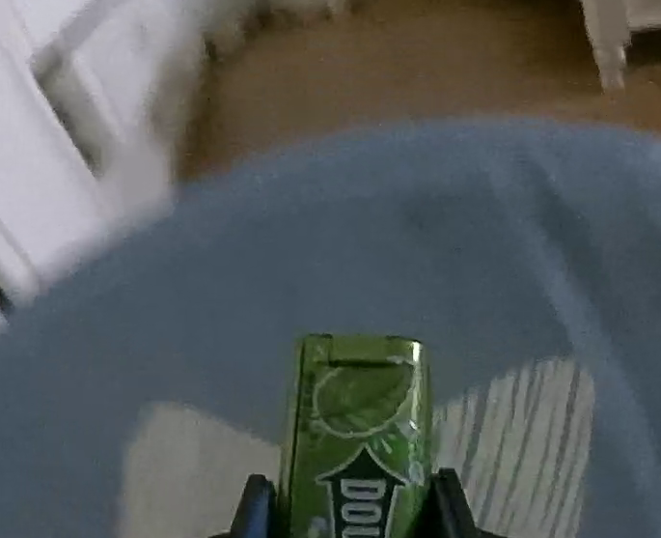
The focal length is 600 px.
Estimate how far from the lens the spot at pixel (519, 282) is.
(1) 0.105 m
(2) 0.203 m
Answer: (2)
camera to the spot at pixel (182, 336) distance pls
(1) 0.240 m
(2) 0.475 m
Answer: (1)
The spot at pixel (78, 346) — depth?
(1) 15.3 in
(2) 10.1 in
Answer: (2)
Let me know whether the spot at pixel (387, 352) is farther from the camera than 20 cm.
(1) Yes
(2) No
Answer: (2)
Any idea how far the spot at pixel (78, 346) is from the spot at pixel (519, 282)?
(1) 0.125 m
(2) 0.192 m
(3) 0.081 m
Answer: (2)
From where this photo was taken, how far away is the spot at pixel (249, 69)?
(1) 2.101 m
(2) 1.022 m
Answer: (1)
